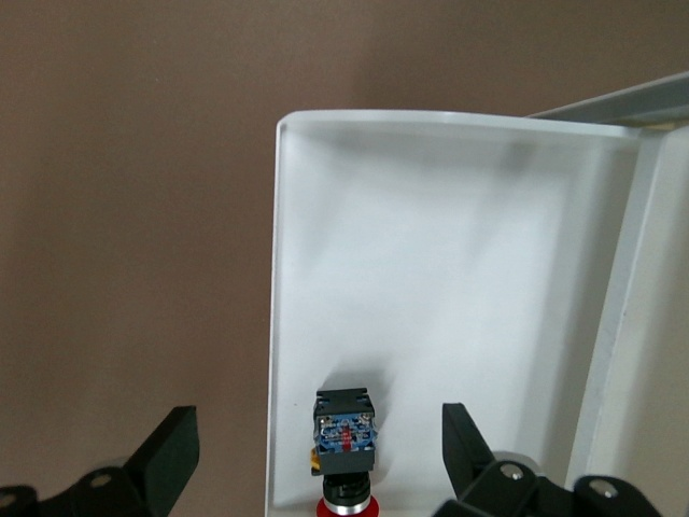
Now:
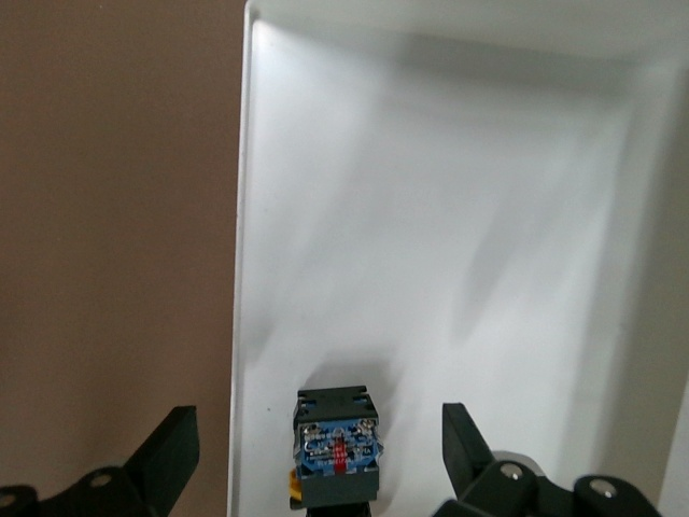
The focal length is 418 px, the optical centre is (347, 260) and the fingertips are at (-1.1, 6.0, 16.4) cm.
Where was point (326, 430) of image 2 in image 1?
[336, 420]
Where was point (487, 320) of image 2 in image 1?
[460, 337]
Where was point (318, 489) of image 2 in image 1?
[331, 462]
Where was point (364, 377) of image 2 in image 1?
[365, 381]
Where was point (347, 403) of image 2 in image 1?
[352, 401]
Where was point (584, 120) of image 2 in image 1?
[528, 188]
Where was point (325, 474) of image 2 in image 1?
[336, 451]
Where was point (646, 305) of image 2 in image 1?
[584, 321]
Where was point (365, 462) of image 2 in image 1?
[364, 443]
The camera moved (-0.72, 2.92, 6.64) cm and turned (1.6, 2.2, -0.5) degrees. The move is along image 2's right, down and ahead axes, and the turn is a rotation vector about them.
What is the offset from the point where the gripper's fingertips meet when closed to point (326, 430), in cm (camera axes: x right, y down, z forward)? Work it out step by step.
In image 1: (336, 420)
Lens distortion: small
Corrected for the turn = (336, 420) rotated by (-1.6, -2.2, 0.5) degrees = (318, 434)
Parallax in x = 318 − 326 = -8 px, too small to triangulate
Depth ≈ 17.1 cm
Right of the camera = (x − centre x) × depth ÷ focal length = (326 − 347) × 17.1 ÷ 418 = -0.9 cm
Down from the camera = (y − centre y) × depth ÷ focal length = (430 − 260) × 17.1 ÷ 418 = 7.0 cm
From the fingertips = (right, down, depth) − fingertips = (-0.9, 7.0, 17.1) − (-1.1, 6.0, 16.4) = (0.2, 1.0, 0.7) cm
Between the fingers? maybe
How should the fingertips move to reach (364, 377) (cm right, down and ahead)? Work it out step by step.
In image 1: (365, 381)
Lens distortion: small
Corrected for the turn = (365, 381) rotated by (-1.6, -2.2, 0.5) degrees = (348, 394)
Parallax in y = 394 − 377 = 17 px
Pixels from centre = 394 − 260 = 134 px
Depth = (focal length × move down − pixels from centre × move ahead) ÷ parallax = (418 × 2.92 − 134 × 6.64) ÷ 17 = (1220.56 − 889.76) ÷ 17 = 330.8 ÷ 17 = 19.5 cm
Right of the camera = (x − centre x) × depth ÷ focal length = (364 − 347) × 19.5 ÷ 418 = 0.8 cm
Down from the camera = (y − centre y) × depth ÷ focal length = (377 − 260) × 19.5 ÷ 418 = 5.5 cm
From the fingertips = (right, down, depth) − fingertips = (0.8, 5.5, 19.5) − (-1.1, 6.0, 16.4) = (1.9, -0.5, 3.1) cm
Between the fingers? no
